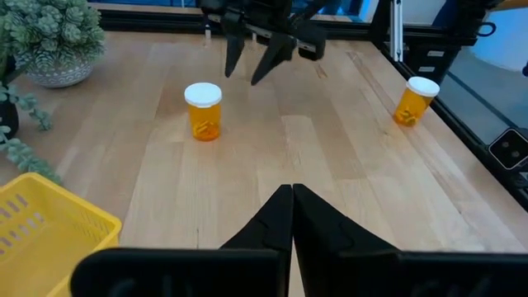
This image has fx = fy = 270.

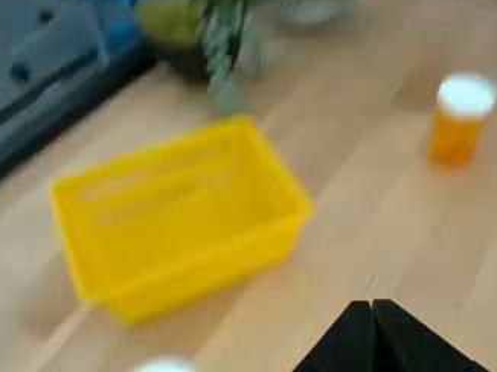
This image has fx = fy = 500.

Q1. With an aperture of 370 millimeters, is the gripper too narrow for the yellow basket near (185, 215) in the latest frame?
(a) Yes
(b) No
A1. (b) No

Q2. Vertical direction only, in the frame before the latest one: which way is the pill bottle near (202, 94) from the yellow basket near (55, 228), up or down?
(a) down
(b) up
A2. (b) up

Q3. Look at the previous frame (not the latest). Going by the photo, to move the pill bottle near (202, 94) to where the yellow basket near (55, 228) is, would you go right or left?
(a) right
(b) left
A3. (b) left

